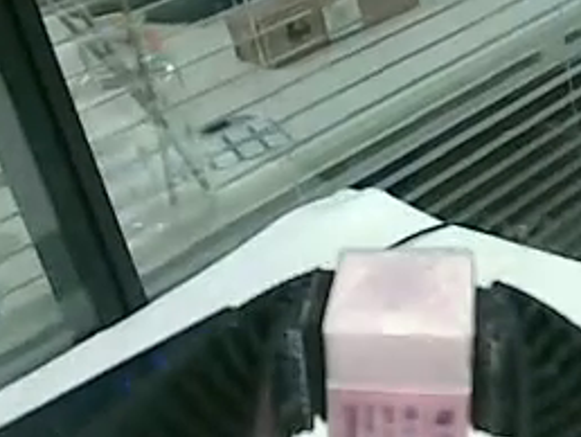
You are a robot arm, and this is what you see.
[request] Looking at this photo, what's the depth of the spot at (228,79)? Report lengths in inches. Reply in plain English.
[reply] Measured from the camera, the spot at (228,79) is 30.3 inches away.
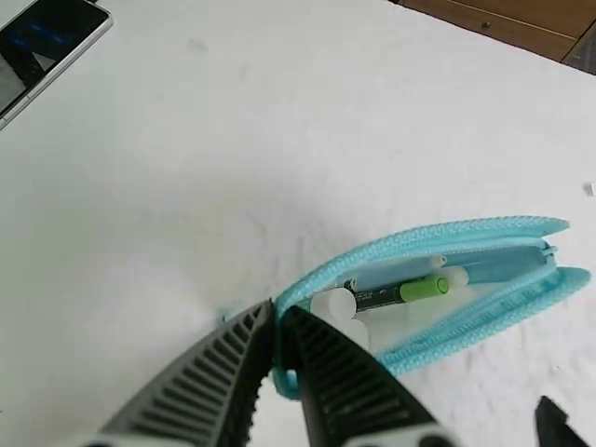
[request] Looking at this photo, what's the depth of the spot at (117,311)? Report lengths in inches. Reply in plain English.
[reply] Measured from the camera, the spot at (117,311) is 13.0 inches away.
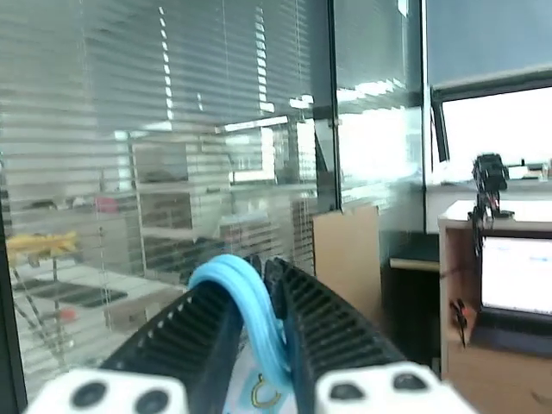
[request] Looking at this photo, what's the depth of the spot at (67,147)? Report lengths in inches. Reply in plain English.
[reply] Measured from the camera, the spot at (67,147) is 26.9 inches away.
